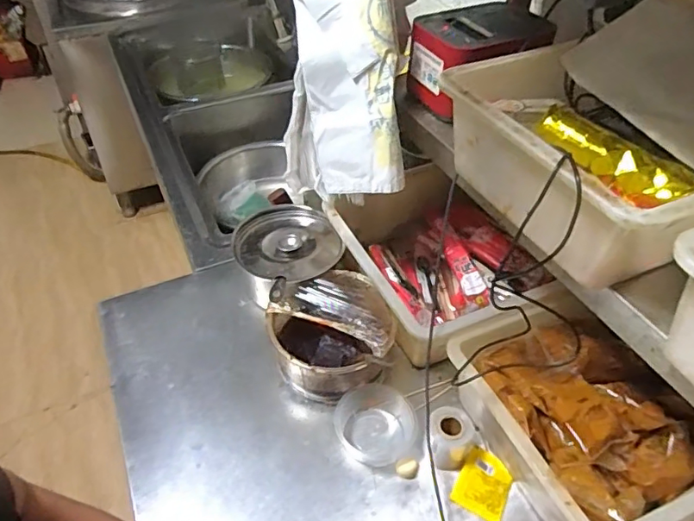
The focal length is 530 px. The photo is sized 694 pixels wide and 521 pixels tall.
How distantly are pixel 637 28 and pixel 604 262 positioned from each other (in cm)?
31.7

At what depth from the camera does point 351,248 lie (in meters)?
0.800

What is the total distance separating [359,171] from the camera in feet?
2.353

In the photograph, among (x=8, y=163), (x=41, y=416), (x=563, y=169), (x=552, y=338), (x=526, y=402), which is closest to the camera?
(x=563, y=169)

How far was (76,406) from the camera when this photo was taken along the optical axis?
5.061 feet

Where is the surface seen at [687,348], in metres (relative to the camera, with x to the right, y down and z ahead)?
(0.262, 0.068, 0.422)

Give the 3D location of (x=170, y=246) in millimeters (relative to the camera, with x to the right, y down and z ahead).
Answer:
(-728, -59, 2123)

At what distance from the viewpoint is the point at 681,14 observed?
1.995 feet

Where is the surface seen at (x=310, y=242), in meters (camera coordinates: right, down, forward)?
(-0.058, -0.028, 0.823)

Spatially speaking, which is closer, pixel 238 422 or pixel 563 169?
pixel 563 169

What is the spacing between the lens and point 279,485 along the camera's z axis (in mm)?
658

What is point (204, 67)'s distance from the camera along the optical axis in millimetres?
1682

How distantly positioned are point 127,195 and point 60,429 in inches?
40.12

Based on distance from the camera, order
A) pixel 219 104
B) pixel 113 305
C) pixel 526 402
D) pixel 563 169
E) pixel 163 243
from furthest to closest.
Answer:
pixel 163 243
pixel 219 104
pixel 113 305
pixel 526 402
pixel 563 169

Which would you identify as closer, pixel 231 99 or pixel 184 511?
pixel 184 511

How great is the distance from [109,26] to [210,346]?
4.587 feet

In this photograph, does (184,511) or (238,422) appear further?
(238,422)

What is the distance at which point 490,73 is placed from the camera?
1.937ft

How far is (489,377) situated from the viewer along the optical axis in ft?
2.067

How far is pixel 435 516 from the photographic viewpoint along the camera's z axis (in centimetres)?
63.4

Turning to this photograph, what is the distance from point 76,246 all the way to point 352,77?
5.924 ft

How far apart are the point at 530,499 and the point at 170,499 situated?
44.0cm

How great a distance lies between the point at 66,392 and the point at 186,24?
49.64 inches
